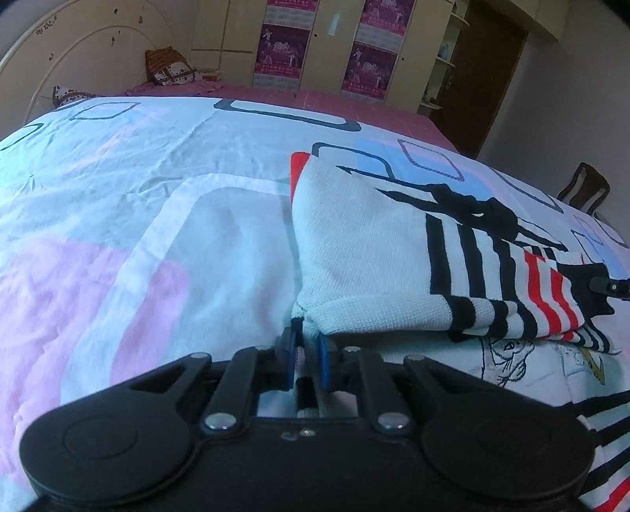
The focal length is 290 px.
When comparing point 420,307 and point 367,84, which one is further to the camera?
point 367,84

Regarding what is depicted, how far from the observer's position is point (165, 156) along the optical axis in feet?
0.89

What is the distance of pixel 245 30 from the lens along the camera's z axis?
5.766 ft

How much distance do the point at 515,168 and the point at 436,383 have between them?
11.328 ft

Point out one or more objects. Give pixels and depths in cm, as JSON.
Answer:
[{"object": "patterned bedsheet", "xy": [118, 221], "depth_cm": 18.9}, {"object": "knitted sweater", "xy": [374, 244], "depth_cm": 20.9}]

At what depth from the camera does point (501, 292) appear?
0.670 ft

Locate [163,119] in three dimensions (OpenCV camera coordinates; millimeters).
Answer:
(-209, -211, 345)

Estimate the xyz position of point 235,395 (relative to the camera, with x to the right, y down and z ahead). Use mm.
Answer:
(-19, 34, 70)

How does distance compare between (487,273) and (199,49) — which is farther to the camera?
(199,49)

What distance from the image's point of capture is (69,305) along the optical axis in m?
0.13

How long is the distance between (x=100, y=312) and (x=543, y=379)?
0.31m

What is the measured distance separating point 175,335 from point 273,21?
255.2 centimetres

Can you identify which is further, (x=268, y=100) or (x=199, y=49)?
(x=199, y=49)

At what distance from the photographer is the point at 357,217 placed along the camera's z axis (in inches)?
8.88

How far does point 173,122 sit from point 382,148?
31.1 centimetres

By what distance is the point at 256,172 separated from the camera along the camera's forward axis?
0.28 meters

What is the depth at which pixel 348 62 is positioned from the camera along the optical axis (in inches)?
78.83

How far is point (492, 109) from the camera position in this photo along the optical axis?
257.4 centimetres
